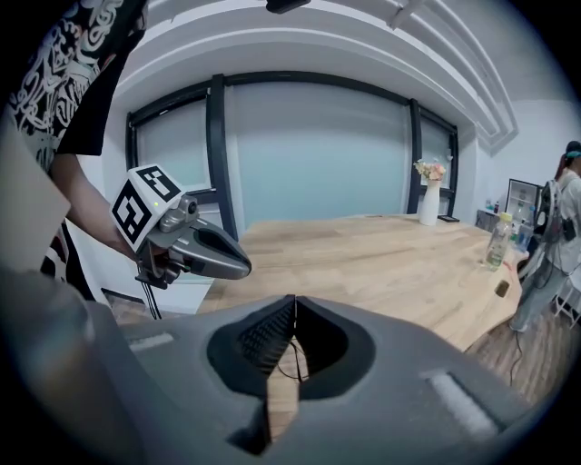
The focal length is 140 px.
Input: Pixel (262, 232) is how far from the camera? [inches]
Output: approx. 22.8in
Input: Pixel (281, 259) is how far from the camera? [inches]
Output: approx. 14.7in
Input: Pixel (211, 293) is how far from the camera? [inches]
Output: approx. 9.6in
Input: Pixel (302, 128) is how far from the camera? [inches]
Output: approx. 35.5in
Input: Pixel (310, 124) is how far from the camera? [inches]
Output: approx. 35.3in
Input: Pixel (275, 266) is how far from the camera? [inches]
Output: approx. 13.4in
